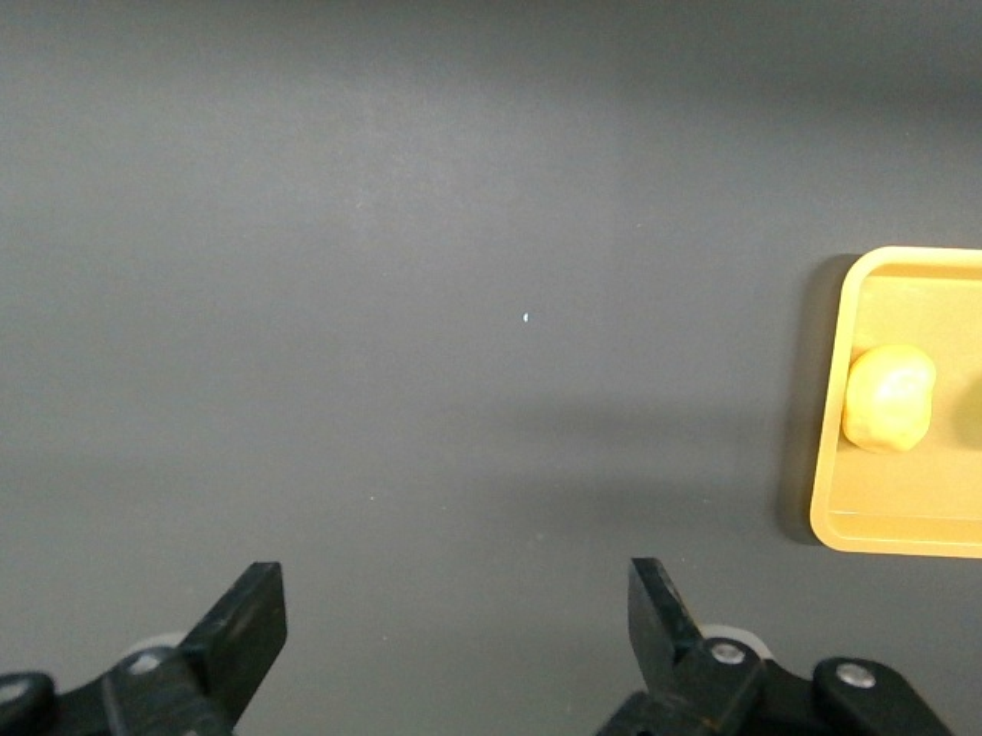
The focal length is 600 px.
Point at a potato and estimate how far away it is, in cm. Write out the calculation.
Location: (889, 399)
Edge pixels: (883, 451), (893, 344)
Apparent size = √((893 − 883)² + (451 − 344)²) = 107 px
Actual size ≈ 8.8 cm
Depth = focal length × actual size ÷ apparent size = 600 × 8.8 ÷ 107 = 49.3 cm
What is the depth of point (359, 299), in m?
0.524
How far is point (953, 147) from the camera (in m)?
0.485
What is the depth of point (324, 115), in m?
0.496
